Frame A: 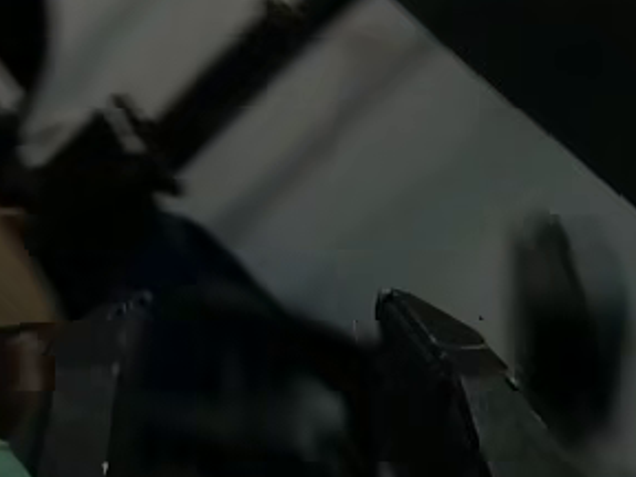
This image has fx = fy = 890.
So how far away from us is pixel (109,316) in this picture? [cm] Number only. 9.3
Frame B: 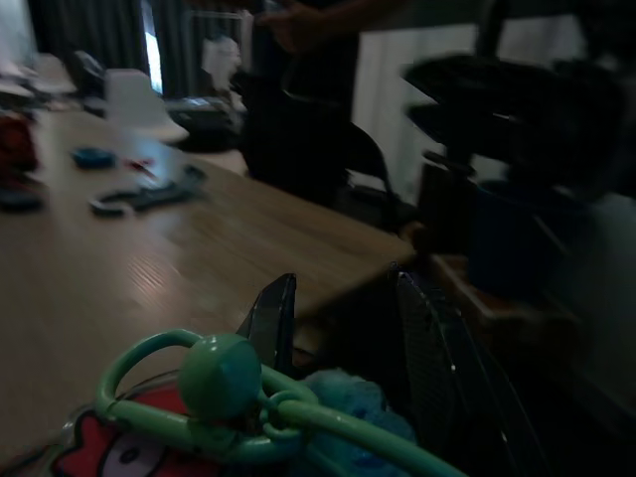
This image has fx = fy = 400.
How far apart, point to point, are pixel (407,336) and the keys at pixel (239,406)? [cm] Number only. 4.7
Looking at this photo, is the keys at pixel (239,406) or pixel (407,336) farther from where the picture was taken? pixel (407,336)
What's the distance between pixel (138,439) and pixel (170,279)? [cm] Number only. 33.0
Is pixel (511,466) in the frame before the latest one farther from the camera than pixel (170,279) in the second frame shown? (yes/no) no
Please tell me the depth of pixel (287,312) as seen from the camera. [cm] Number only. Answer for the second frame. 8.5
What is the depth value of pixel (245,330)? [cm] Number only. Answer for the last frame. 8.0
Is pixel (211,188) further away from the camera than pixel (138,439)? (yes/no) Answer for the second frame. yes
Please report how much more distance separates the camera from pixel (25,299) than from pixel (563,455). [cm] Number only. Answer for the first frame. 35.6
